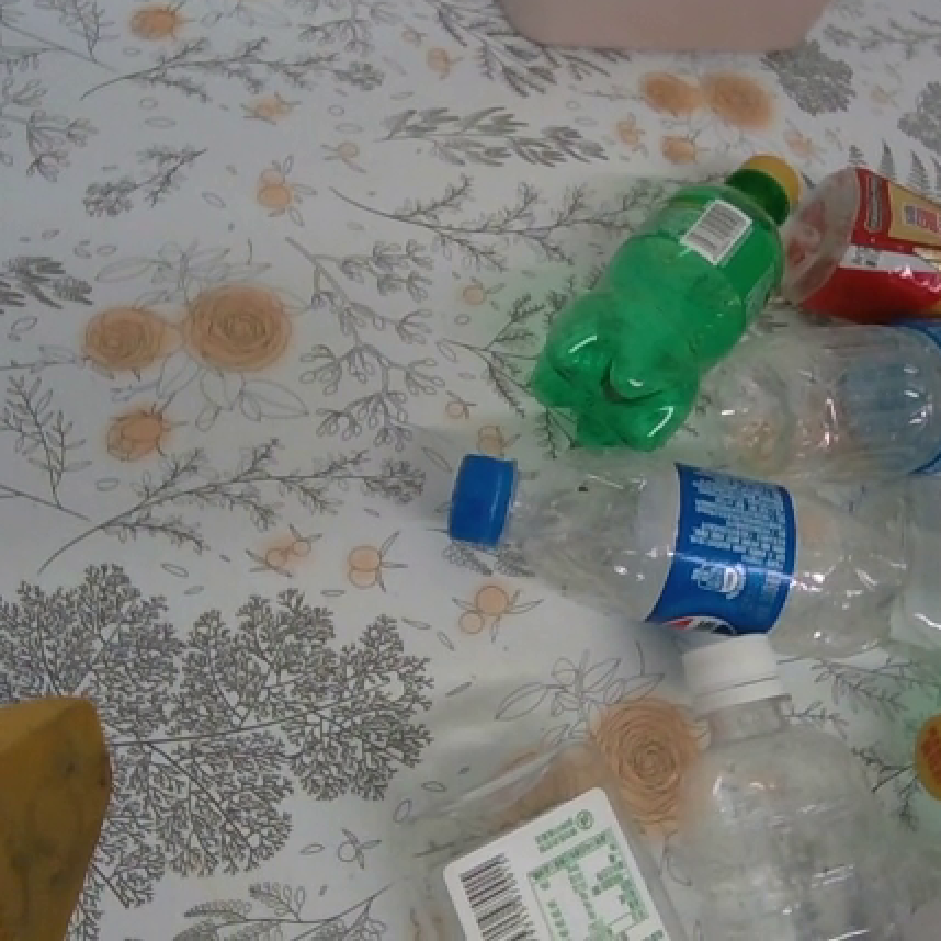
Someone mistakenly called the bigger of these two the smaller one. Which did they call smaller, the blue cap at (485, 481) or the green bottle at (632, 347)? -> The green bottle.
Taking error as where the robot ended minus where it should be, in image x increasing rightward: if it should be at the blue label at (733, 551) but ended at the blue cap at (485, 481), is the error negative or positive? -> Negative.
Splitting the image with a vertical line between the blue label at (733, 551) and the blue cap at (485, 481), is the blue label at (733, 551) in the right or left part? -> Right.
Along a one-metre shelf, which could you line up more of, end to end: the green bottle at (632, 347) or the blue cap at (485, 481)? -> The blue cap.
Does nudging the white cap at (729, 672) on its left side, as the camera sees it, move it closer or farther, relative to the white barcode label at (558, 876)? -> Farther.
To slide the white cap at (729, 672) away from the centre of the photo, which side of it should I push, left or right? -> Left.
